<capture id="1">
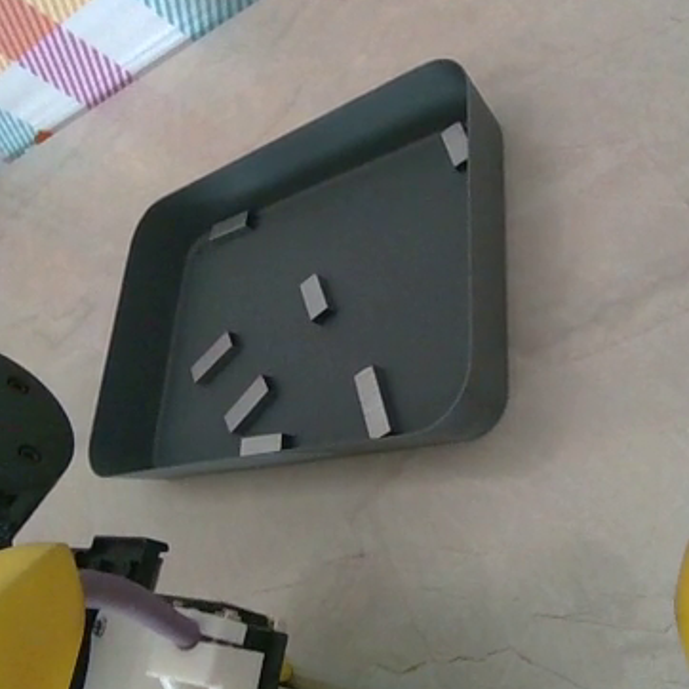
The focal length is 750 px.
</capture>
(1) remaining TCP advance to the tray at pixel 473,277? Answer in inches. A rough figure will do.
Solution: ~8 in
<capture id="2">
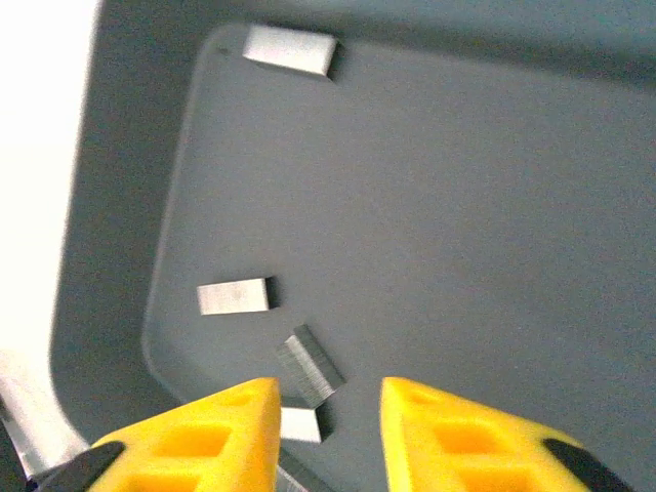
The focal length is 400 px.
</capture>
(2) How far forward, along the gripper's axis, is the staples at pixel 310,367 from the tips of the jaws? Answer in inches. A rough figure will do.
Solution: ~2 in
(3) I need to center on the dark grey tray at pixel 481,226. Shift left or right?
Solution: Right
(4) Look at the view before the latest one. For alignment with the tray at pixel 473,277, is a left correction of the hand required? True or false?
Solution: False
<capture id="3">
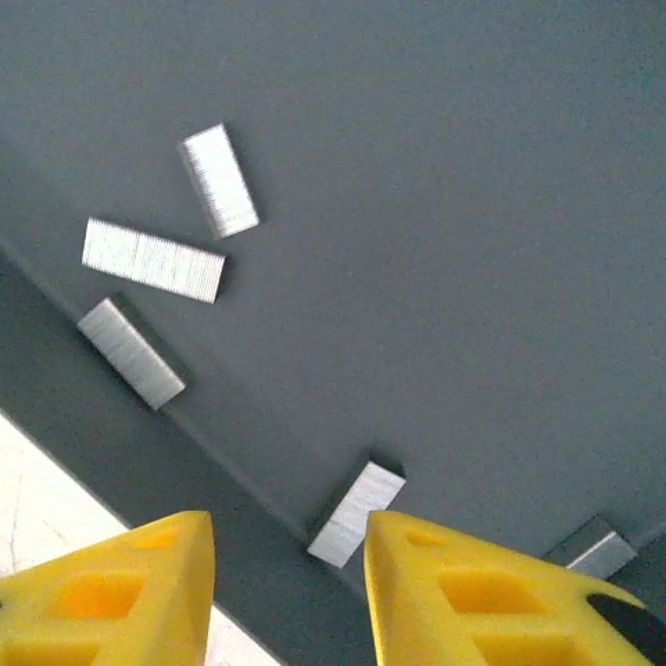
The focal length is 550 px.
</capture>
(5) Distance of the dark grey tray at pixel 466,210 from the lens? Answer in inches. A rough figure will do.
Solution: ~5 in
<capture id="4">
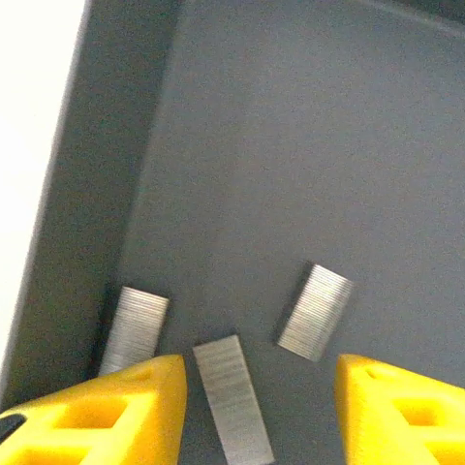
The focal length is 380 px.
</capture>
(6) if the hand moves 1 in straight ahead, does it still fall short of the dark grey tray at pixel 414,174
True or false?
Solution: True
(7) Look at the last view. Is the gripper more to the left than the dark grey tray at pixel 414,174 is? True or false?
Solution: True
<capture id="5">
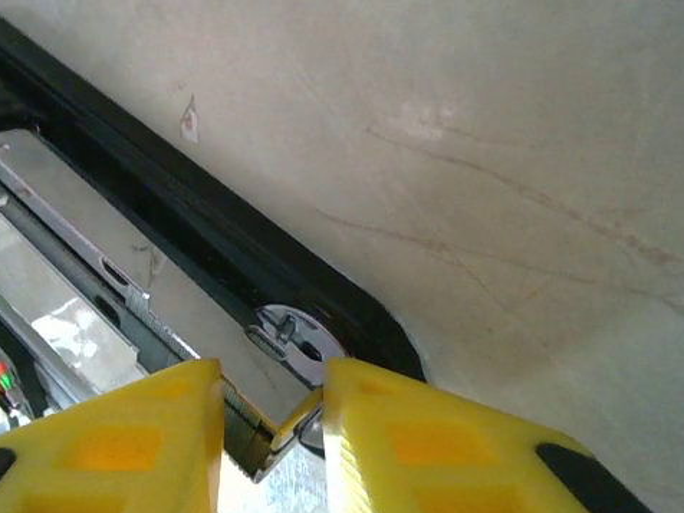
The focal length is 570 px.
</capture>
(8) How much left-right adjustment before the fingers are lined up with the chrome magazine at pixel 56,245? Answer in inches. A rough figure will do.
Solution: Left: 2 in
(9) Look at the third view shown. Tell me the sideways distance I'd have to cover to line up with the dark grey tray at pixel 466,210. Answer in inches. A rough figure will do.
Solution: Right: 2 in
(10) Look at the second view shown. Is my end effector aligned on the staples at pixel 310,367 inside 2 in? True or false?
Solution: True
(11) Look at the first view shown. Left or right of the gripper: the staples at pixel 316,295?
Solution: Left
